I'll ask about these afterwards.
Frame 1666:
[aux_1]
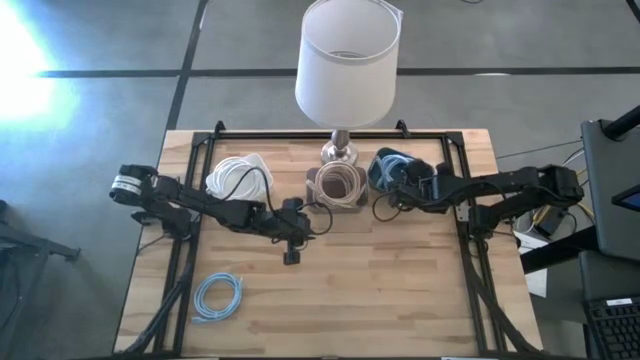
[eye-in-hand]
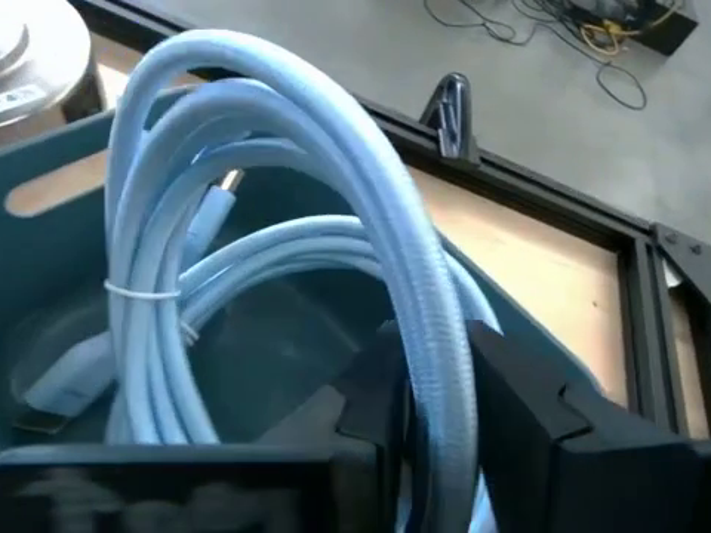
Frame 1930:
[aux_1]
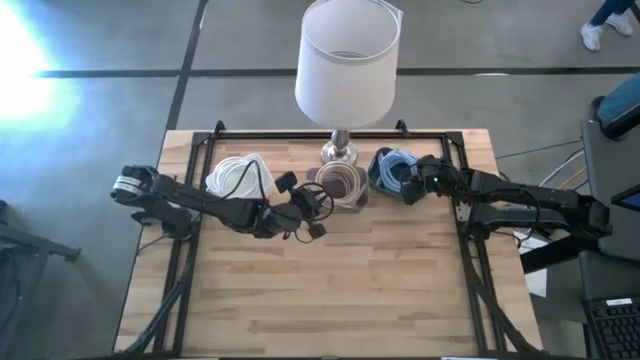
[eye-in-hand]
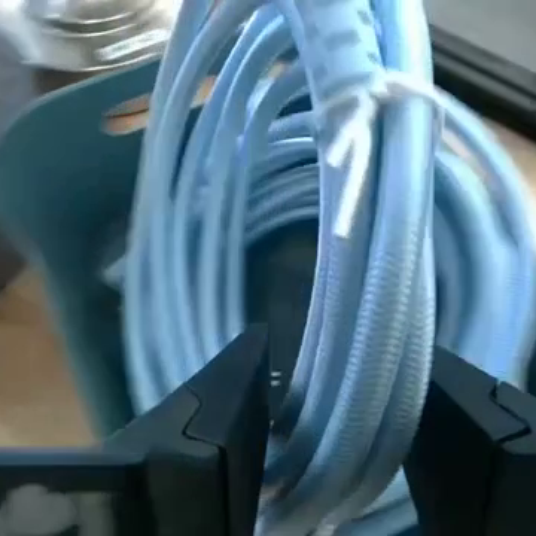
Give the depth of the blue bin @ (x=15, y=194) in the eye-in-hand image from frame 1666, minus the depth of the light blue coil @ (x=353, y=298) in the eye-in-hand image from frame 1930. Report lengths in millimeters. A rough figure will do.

82 mm

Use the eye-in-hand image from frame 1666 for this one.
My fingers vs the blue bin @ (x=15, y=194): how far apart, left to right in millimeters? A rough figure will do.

left 137 mm

